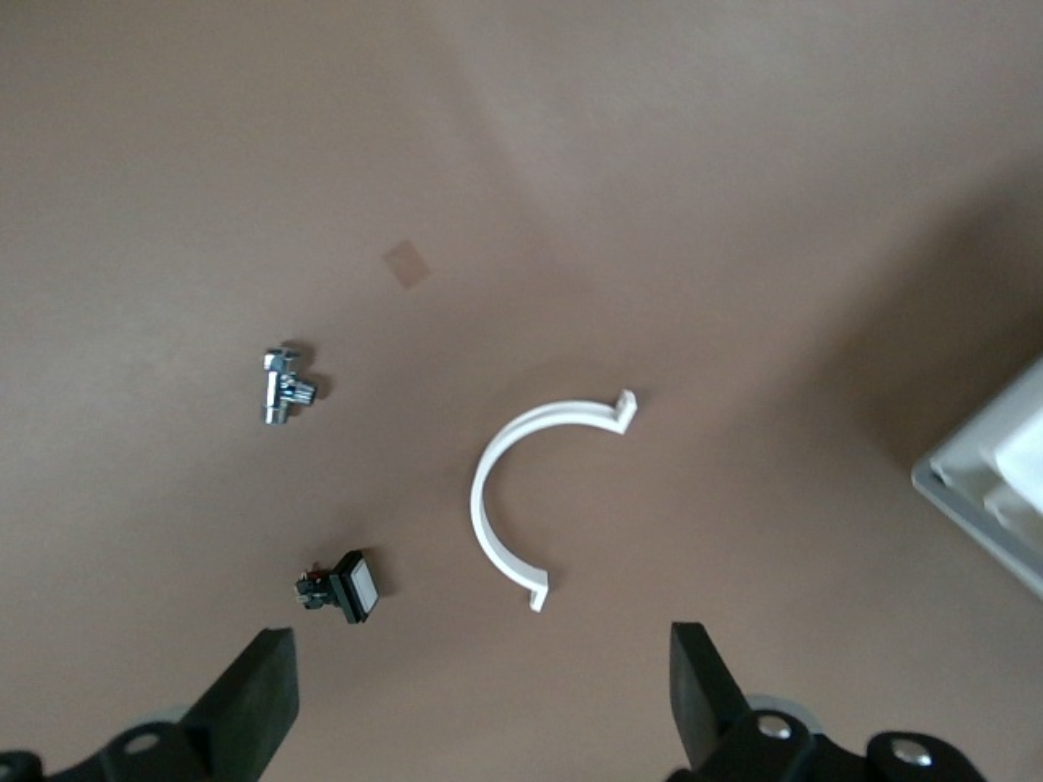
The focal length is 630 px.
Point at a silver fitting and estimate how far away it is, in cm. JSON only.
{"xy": [287, 390], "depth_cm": 47.1}
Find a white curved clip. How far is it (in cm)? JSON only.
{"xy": [559, 414], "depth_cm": 48.2}
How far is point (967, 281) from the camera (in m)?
0.457
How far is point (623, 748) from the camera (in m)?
0.595
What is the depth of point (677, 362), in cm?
47.8
